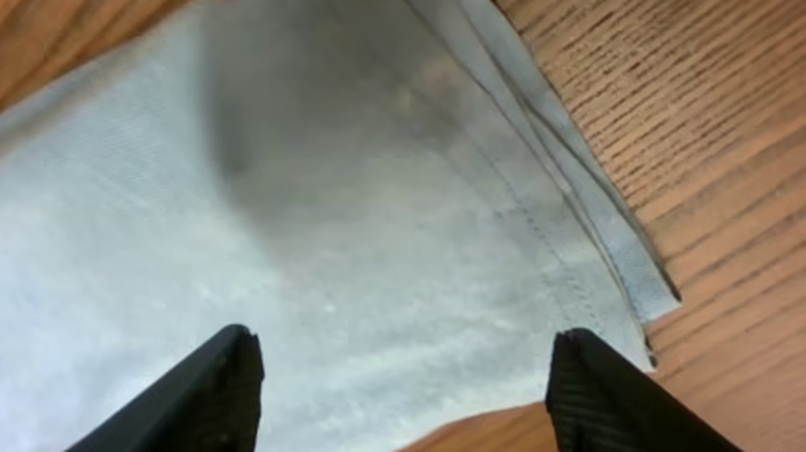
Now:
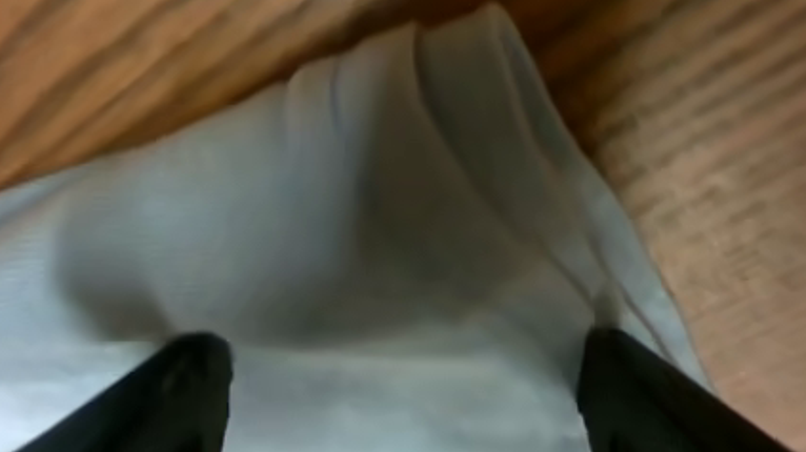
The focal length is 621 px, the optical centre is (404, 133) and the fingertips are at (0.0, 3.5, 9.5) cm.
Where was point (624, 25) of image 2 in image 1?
out of view
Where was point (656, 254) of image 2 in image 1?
[541, 61]
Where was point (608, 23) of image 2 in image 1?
out of view
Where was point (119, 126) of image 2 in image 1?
[149, 8]
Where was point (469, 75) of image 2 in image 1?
out of view
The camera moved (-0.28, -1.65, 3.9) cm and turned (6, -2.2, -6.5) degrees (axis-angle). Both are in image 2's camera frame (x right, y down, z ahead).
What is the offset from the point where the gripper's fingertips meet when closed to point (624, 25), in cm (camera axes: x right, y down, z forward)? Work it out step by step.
Match in image 1: out of view, so can't triangulate
Depth: about 7.9 cm
Right of the camera = (x - centre x) * depth / focal length = (624 - 404) * 7.9 / 621 = 2.8 cm
Down from the camera = (y - centre y) * depth / focal length = (25 - 133) * 7.9 / 621 = -1.4 cm
From the fingertips = (right, down, depth) - fingertips = (2.8, -1.4, 7.9) - (0.0, 3.5, 9.5) = (2.8, -4.9, -1.6) cm
Between the fingers? no
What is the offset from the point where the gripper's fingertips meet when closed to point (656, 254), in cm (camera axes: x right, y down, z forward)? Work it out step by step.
Match in image 1: (541, 61)
Lens distortion: small
With the camera's turn undone = (541, 61) rotated by (-6, 2.2, 6.5) degrees = (569, 143)
Disparity in y = 143 - 254 = -111 px
Pixels from centre = 143 - 133 = 10 px
Depth = (focal length * move down - pixels from centre * move ahead) / disparity = (621 * (-1.65) - 10 * 3.9) / (-111) = (-1024.65 - 39) / (-111) = -1063.65 / (-111) = 9.6 cm
Right of the camera = (x - centre x) * depth / focal length = (656 - 404) * 9.6 / 621 = 3.9 cm
Down from the camera = (y - centre y) * depth / focal length = (254 - 133) * 9.6 / 621 = 1.9 cm
From the fingertips = (right, down, depth) - fingertips = (3.9, 1.9, 9.6) - (0.0, 3.5, 9.5) = (3.9, -1.6, 0.1) cm
Between the fingers? maybe
